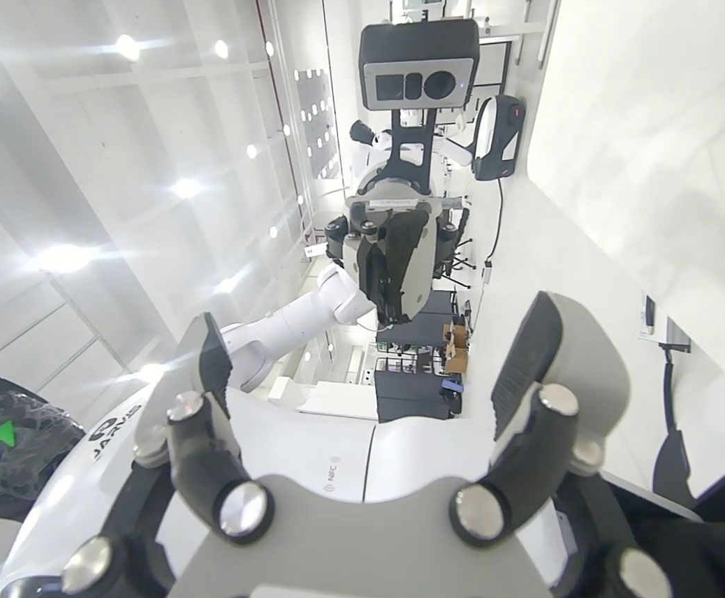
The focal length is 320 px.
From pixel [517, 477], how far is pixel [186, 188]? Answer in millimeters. around 5824 mm
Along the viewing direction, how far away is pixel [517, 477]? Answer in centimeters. around 6.3 cm
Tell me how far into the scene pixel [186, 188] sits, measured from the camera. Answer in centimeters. around 485.9 cm
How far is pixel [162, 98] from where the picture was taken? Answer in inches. around 175.6 in
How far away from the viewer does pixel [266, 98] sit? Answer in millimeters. around 6316 mm
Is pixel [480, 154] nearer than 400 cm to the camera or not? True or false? true
